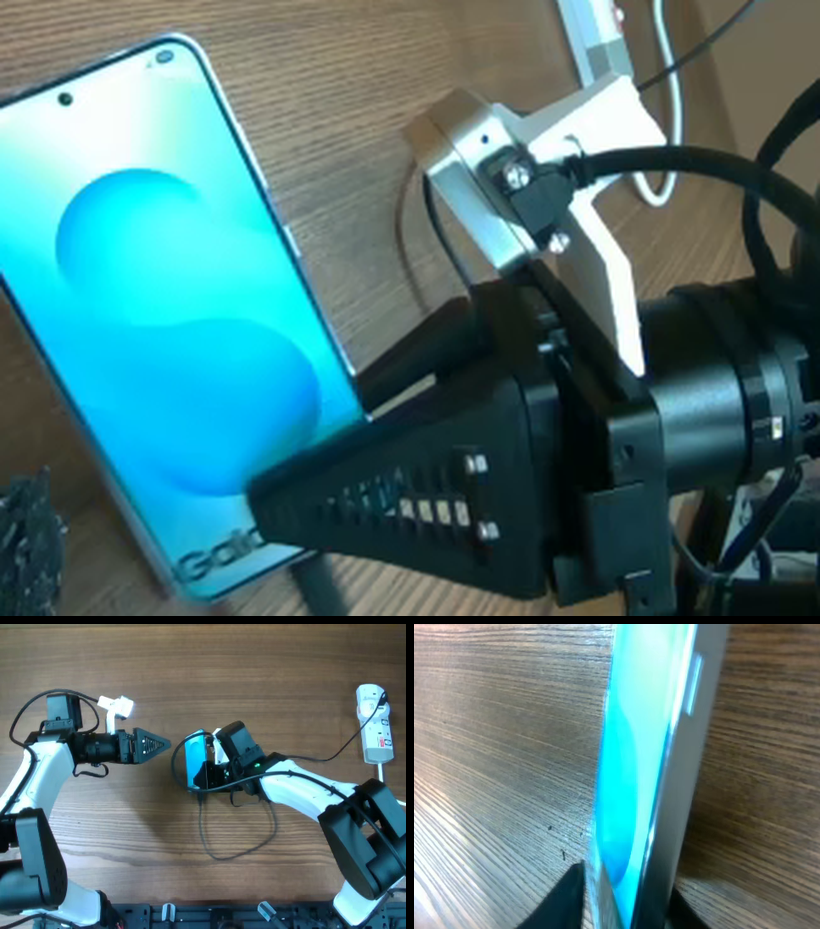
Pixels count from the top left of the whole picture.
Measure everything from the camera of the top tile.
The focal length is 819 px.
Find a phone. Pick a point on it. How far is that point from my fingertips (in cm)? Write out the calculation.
Where the fingertips would meet: at (445, 525), depth: about 9.5 cm
Phone: at (139, 325), depth: about 19.8 cm
Ahead = object depth - fingertip depth = 19.8 - 9.5 = 10.3 cm
Right of the fingertips: about -7.6 cm
Down from the fingertips: about -1.2 cm
Straight-line distance = sqrt(ahead^2 + right^2 + down^2) = sqrt(10.3^2 + (-7.6)^2 + (-1.2)^2) = 12.9 cm
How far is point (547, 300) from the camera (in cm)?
23.2
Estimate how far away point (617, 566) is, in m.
0.196
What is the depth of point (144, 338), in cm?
19.9
